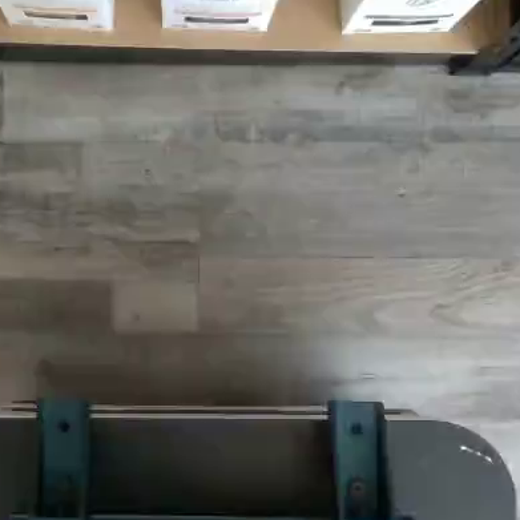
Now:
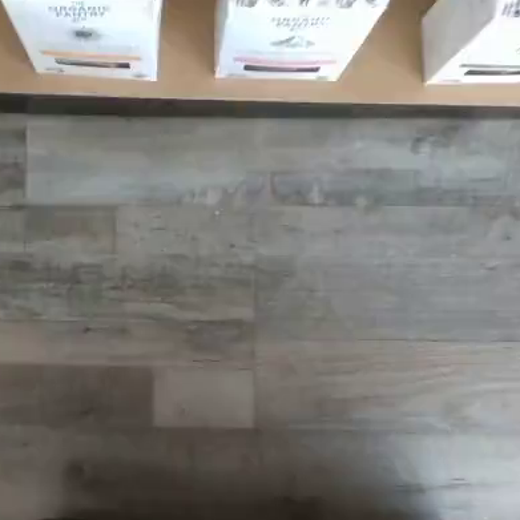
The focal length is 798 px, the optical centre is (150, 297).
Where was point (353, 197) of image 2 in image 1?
[284, 135]
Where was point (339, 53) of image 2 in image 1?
[262, 6]
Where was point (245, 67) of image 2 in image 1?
[185, 18]
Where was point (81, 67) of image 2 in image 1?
[46, 19]
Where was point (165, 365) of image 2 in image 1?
[123, 279]
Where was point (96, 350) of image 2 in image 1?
[64, 266]
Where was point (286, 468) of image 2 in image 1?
[225, 366]
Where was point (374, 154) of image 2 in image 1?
[303, 97]
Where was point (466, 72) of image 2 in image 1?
[372, 22]
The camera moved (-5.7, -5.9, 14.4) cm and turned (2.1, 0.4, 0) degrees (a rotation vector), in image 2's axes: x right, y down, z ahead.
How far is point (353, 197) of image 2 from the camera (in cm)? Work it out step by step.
Match in image 1: (284, 135)
Lens distortion: small
Corrected for the turn = (284, 135) rotated by (-2.1, -0.4, 0) degrees = (277, 165)
Shift in x = 277 - 353 = -76 px
Pixels from centre = 277 - 150 = 127 px
Depth = (focal length * move right - pixels from centre * move ahead) / shift = (798 * (-5.7) - 127 * 14.4) / (-76) = (-4548.6 - 1828.8) / (-76) = -6377.4 / (-76) = 83.9 cm
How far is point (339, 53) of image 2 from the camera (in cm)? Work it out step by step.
Match in image 1: (262, 6)
Lens distortion: small
Corrected for the turn = (262, 6) rotated by (-2.1, -0.4, 0) degrees = (255, 39)
Shift in x = 255 - 339 = -84 px
Pixels from centre = 255 - 150 = 105 px
Depth = (focal length * move right - pixels from centre * move ahead) / shift = (798 * (-5.7) - 105 * 14.4) / (-84) = (-4548.6 - 1512) / (-84) = -6060.6 / (-84) = 72.2 cm
